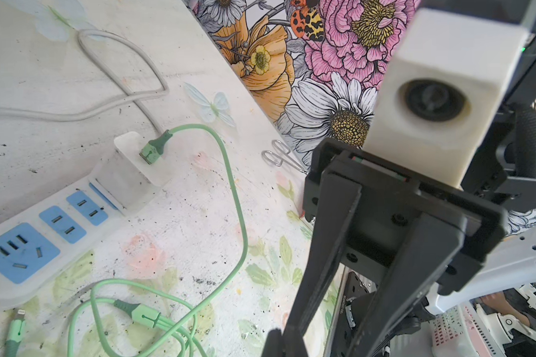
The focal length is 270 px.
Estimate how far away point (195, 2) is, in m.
0.734
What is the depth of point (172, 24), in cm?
56.8
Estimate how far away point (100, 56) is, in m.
0.385
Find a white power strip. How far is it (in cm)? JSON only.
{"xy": [8, 262], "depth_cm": 19.6}
